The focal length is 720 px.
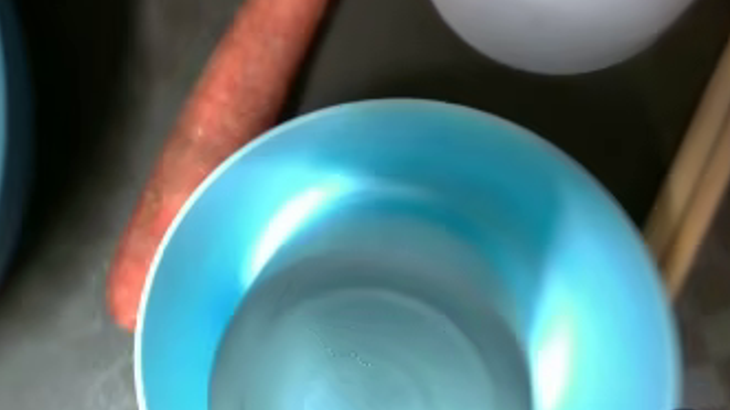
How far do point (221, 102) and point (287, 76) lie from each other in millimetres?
20

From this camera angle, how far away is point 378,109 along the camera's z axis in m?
0.157

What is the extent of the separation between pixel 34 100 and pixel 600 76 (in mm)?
159

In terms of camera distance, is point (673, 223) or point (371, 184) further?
point (673, 223)

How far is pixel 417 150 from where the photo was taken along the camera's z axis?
6.50 inches

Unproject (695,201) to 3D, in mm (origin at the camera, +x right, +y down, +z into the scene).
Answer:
(87, -1, 198)

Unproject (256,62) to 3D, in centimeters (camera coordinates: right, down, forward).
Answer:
(-2.9, -3.8, 18.9)

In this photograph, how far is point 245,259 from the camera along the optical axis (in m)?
0.175

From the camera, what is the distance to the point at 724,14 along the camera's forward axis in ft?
0.659

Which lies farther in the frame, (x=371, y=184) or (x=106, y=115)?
(x=106, y=115)

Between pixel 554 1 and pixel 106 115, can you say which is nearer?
pixel 554 1

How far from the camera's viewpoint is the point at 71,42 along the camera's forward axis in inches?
8.35

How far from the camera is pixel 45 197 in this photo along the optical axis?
8.42 inches

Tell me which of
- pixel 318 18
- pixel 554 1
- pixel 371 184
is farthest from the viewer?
pixel 318 18

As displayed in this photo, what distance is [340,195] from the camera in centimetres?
17.5

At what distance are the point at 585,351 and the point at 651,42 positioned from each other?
86mm

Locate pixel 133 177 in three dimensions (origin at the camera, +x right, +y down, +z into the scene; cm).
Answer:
(-7.0, -0.8, 21.2)

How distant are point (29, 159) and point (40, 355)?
0.065 m

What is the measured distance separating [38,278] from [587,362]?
160mm

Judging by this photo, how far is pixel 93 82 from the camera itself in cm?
21.2

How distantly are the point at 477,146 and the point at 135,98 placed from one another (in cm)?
10.8

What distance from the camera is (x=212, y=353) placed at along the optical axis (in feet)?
0.579

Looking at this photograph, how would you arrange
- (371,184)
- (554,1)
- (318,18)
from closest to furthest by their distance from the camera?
1. (554,1)
2. (371,184)
3. (318,18)
